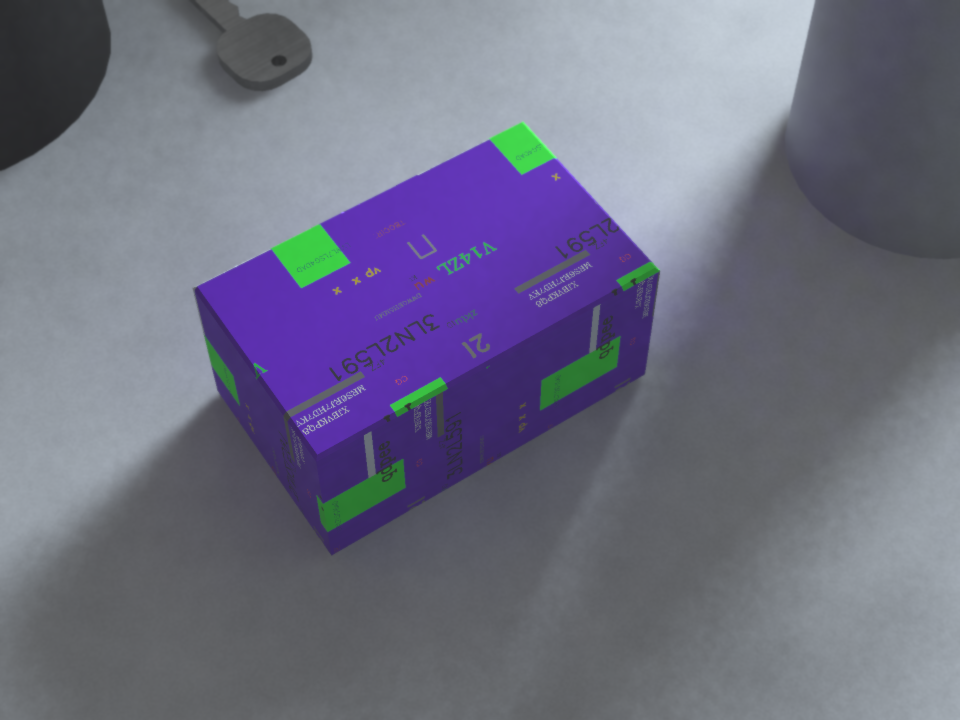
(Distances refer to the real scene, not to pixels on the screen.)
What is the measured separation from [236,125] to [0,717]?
0.16m

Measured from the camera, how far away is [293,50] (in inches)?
16.37

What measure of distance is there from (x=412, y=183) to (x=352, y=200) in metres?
0.05

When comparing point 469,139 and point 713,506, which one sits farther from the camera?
point 469,139

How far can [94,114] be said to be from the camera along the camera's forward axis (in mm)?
408

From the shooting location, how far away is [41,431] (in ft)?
1.17

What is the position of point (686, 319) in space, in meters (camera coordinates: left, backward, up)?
(-0.047, -0.373, 0.009)

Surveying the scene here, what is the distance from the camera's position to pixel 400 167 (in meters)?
0.40

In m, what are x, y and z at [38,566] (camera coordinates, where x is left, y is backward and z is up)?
(0.091, -0.338, -0.042)

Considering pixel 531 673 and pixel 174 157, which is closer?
pixel 531 673

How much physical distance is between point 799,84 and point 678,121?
0.114ft

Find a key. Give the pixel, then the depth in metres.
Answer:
(257, 46), 0.417 metres

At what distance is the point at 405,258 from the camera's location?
0.33 metres

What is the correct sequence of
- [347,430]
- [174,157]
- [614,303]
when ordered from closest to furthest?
[347,430]
[614,303]
[174,157]

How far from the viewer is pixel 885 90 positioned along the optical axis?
0.35 m

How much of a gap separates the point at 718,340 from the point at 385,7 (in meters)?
0.13

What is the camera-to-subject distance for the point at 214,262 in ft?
1.25

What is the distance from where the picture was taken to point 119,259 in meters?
0.38
